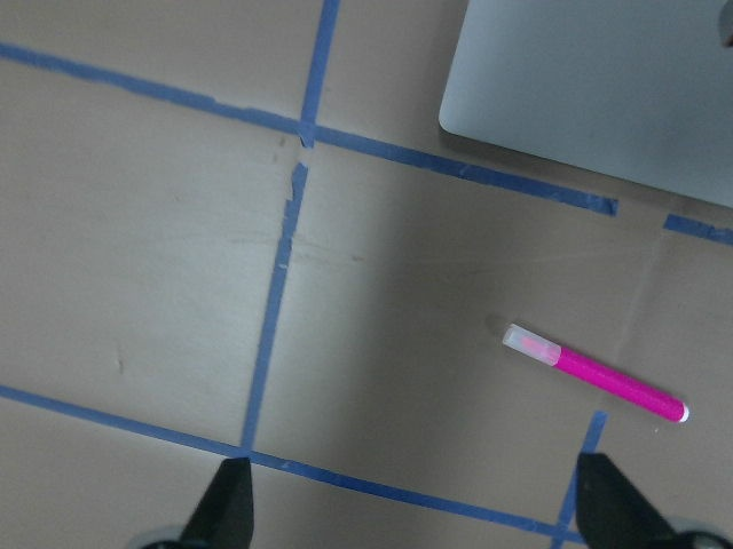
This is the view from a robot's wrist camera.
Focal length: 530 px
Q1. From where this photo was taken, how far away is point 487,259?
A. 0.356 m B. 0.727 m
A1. A

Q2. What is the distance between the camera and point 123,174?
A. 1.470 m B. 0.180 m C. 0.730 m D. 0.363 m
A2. D

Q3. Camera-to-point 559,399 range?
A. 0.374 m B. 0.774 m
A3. A

